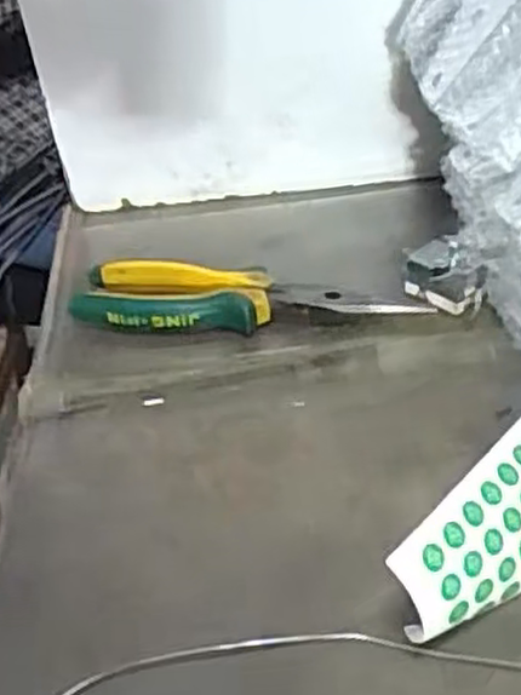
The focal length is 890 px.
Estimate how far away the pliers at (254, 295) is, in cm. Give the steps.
Opposite edges: (69, 304), (438, 311)
Physical size across the view ≈ 20.9 cm
Size in pixels = √((438 − 69)² + (311 − 304)²) = 369 px
Depth = focal length × physical size / size in pixels = 890 × 20.9 / 369 = 50.4 cm
